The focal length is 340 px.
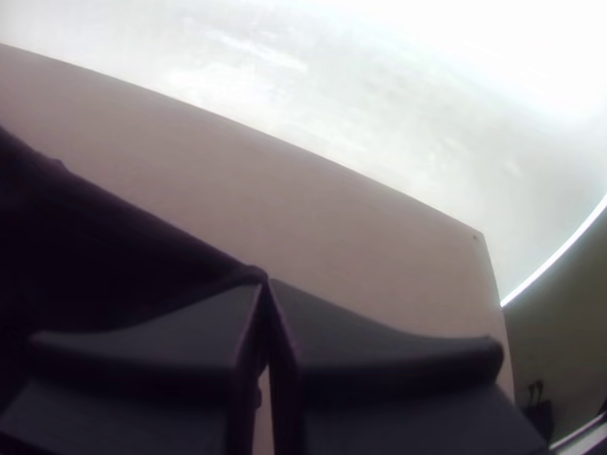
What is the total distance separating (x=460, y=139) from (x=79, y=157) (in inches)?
18.65

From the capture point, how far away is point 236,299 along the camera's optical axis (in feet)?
0.261

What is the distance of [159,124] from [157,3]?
0.746 ft

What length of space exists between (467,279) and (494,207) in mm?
246

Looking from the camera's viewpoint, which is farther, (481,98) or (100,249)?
(481,98)

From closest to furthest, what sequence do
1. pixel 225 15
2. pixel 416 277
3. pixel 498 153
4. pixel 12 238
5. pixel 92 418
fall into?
1. pixel 92 418
2. pixel 12 238
3. pixel 416 277
4. pixel 225 15
5. pixel 498 153

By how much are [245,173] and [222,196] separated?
0.140 feet

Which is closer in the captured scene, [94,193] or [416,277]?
[94,193]

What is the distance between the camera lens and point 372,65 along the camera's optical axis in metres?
0.400

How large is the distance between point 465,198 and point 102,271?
0.511 meters

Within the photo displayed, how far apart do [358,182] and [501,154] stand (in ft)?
0.847

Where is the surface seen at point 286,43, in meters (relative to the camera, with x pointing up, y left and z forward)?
(0.239, 0.018, 0.397)

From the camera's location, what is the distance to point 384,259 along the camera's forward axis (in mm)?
304

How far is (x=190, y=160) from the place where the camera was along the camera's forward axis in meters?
0.295

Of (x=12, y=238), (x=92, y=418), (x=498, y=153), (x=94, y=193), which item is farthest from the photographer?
(x=498, y=153)

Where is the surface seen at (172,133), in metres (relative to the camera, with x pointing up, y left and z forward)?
(0.093, 0.130, 0.311)

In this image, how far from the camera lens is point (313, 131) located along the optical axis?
0.479m

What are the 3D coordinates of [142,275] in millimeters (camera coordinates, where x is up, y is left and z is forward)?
(-32, 101, 196)

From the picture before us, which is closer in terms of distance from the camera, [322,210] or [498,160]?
[322,210]

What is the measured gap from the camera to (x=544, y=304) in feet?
2.116

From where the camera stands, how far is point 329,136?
0.480 meters

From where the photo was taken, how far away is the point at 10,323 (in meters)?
0.138

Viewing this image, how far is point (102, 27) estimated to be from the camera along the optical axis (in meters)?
0.398
